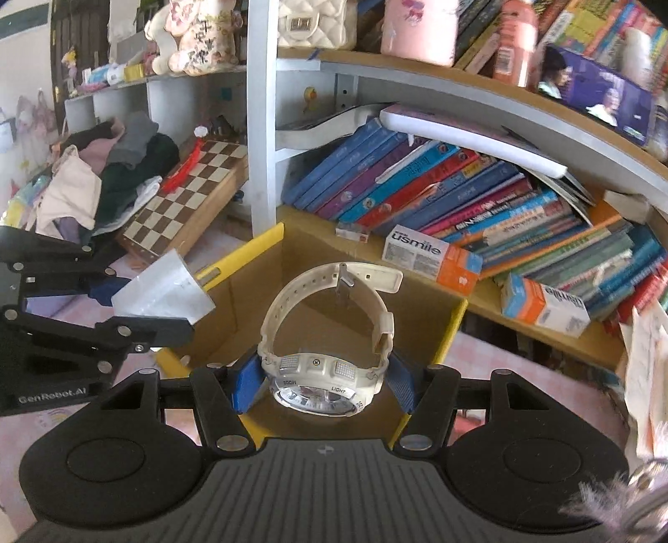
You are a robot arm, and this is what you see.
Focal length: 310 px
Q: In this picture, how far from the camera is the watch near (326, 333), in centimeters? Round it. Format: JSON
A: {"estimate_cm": 40}
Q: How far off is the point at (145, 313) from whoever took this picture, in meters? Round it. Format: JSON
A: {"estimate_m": 0.15}
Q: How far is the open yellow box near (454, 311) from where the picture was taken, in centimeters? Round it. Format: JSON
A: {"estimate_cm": 30}
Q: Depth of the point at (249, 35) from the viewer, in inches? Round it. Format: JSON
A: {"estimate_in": 13}
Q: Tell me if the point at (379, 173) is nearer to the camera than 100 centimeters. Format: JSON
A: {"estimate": true}
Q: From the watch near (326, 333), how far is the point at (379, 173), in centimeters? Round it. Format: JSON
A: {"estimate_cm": 25}
